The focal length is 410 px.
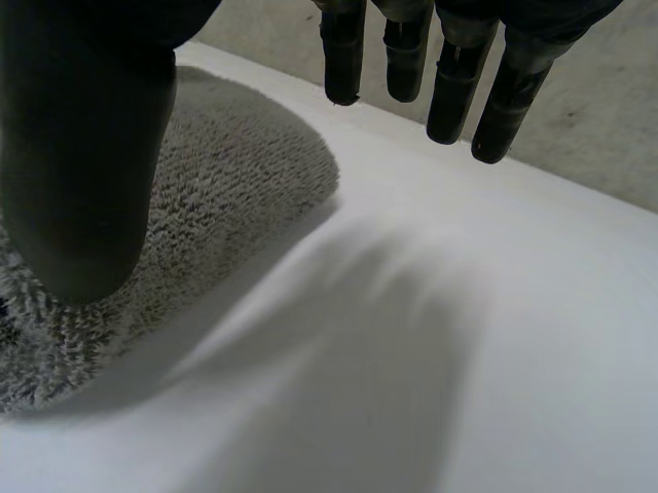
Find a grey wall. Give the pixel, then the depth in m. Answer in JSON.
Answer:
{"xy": [617, 135], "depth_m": 0.495}

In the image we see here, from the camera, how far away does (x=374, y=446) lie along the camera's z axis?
20.9cm

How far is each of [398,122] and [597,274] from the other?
1.121 ft

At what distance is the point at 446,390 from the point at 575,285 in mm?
175

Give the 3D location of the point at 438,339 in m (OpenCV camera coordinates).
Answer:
(0.075, 0.064, 0.270)

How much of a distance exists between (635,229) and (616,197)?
91mm

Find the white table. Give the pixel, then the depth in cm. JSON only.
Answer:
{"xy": [463, 359], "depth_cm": 25.9}

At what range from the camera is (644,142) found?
0.484 meters

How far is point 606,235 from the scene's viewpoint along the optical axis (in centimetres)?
41.6

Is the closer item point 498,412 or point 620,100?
point 498,412

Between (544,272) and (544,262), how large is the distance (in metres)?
0.016

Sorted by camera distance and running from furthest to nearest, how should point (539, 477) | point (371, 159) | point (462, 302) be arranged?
1. point (371, 159)
2. point (462, 302)
3. point (539, 477)

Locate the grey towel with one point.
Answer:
[231, 175]

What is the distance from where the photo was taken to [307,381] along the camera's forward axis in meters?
0.237

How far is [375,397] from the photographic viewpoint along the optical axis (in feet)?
0.758

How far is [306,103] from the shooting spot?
0.604 m

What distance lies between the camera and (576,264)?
0.361 metres

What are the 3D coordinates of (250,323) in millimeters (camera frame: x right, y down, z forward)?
(-48, 51, 261)

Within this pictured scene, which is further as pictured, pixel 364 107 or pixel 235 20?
pixel 235 20

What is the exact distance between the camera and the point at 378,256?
0.334 meters
